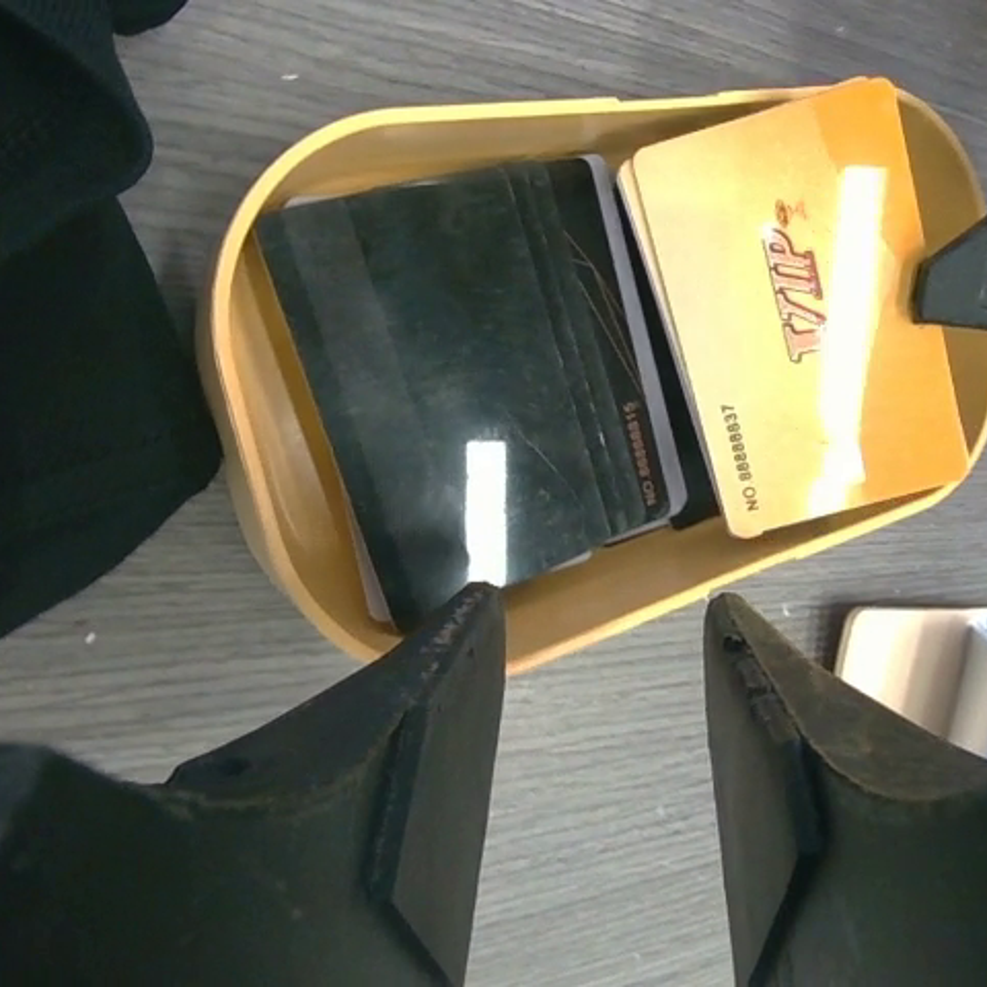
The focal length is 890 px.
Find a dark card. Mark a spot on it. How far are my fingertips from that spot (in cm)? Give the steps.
Where the fingertips would meet: at (599, 606), depth ≈ 14.9 cm
Dark card: at (399, 262), depth ≈ 17.0 cm
Forward = object depth - fingertip depth = 17.0 - 14.9 = 2.1 cm
Right of the fingertips ≈ -3.9 cm
Down from the fingertips ≈ -6.3 cm
Total distance = √(forward² + right² + down²) = √(2.1² + (-3.9)² + (-6.3)²) = 7.7 cm
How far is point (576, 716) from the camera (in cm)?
22.4
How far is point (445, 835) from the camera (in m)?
0.10
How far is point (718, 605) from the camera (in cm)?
13.2
